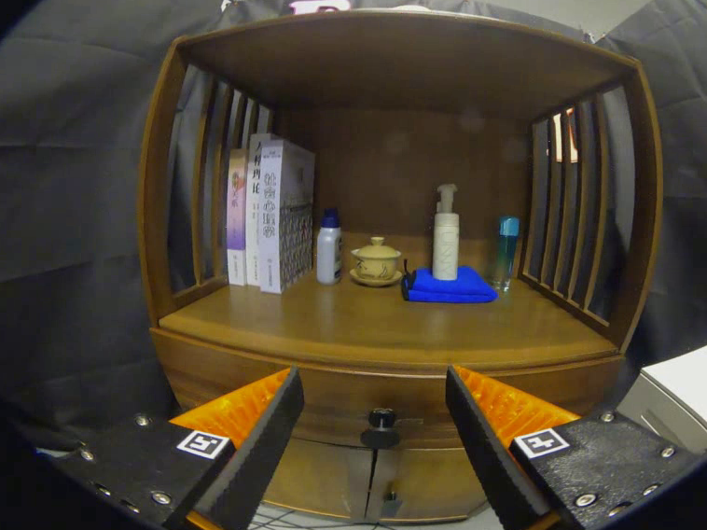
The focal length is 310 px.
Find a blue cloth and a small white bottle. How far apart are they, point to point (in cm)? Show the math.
Blue cloth: pixel (465, 289), depth ≈ 42.5 cm
Small white bottle: pixel (329, 243), depth ≈ 46.6 cm
Offset in the image plane ≈ 21.6 cm
Depth offset = 46.6 - 42.5 = 4.1 cm
Straight-line distance = √(offset in the image plane² + depth offset²) = √(21.6² + 4.1²) = 22.0 cm
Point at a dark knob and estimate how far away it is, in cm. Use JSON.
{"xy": [379, 439], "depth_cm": 23.7}
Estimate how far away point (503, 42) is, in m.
0.23
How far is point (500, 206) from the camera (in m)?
0.56
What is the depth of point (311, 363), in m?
0.26
